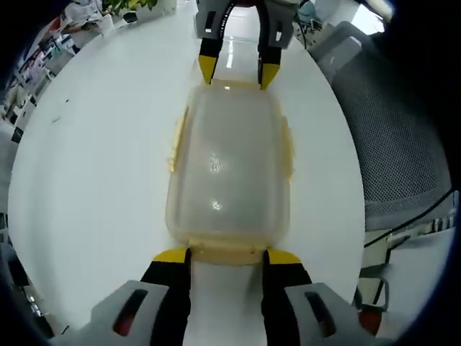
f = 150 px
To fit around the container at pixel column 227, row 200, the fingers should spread 11.4 cm.
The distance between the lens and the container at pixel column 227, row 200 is 12.8 cm.
